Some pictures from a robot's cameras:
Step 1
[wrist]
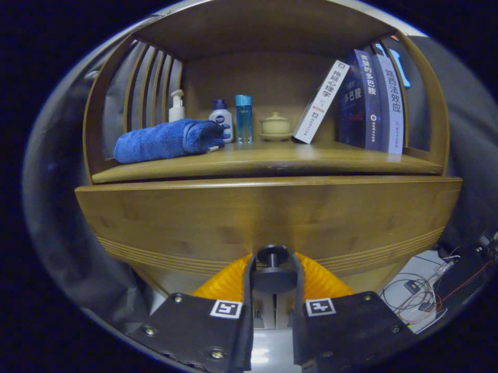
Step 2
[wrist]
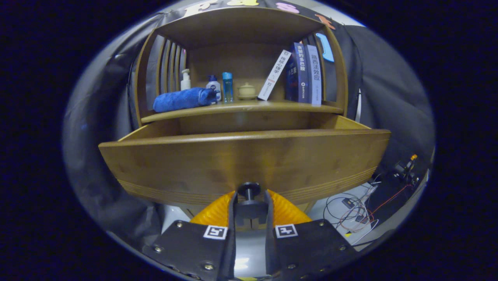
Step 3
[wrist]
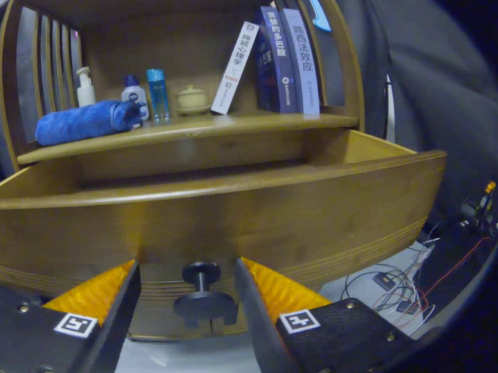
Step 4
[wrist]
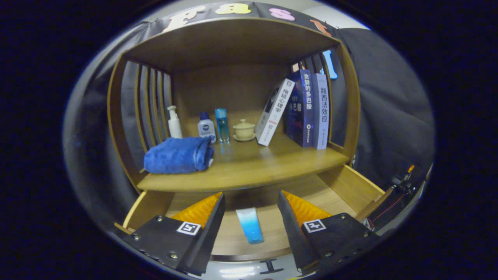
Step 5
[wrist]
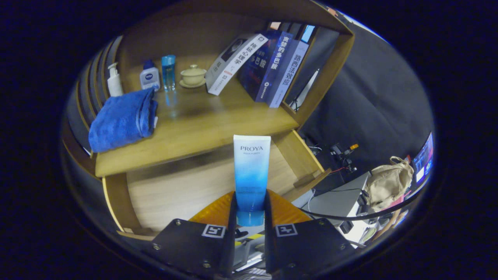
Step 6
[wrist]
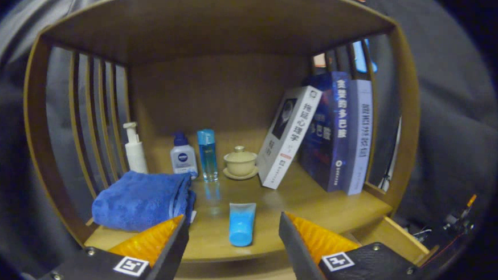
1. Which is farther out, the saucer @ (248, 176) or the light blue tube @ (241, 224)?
My answer is the saucer.
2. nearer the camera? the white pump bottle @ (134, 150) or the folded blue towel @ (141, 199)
Looks like the folded blue towel.
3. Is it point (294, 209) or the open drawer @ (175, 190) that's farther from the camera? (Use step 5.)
The more distant is the open drawer @ (175, 190).
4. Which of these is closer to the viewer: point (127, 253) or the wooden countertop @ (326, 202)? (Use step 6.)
Going with point (127, 253).
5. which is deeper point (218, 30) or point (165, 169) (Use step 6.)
Point (165, 169) is further.
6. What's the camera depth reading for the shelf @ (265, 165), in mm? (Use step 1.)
About 147 millimetres from the camera.
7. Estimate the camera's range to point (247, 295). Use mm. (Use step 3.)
Depth: 113 millimetres.
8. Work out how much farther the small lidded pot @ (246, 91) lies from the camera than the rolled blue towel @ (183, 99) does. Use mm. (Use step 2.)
It's 182 millimetres farther away.
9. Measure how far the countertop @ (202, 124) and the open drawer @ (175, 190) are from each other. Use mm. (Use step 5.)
That's roughly 198 millimetres.
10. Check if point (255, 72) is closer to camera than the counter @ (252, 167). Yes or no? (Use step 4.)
No
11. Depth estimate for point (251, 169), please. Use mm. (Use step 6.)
Depth: 436 millimetres.
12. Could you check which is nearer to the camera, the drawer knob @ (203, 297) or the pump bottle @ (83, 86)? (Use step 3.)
the drawer knob
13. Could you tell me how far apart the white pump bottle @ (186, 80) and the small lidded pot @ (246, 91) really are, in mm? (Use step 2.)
I'd say 262 millimetres.
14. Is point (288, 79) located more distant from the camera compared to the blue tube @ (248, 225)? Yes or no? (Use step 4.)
Yes
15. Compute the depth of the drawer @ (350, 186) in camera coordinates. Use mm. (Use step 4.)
The depth is 229 millimetres.
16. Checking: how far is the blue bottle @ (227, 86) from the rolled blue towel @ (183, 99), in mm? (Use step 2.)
~243 millimetres
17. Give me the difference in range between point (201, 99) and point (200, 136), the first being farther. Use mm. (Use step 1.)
Approximately 221 millimetres.
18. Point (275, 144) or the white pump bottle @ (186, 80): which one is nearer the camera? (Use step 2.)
I'd say point (275, 144).
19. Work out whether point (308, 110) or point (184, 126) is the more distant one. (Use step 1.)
Point (308, 110) is more distant.
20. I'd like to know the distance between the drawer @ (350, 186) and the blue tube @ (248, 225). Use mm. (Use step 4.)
roughly 258 millimetres
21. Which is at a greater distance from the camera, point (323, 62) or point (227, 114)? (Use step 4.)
point (227, 114)
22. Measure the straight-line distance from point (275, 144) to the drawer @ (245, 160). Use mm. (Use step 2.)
Approximately 34 millimetres.
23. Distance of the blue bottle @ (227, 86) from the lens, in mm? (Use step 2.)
Approximately 455 millimetres.
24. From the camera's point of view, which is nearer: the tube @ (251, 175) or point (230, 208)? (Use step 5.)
Pretty sure it's point (230, 208).
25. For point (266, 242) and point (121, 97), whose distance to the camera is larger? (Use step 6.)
Point (121, 97), I'd say.
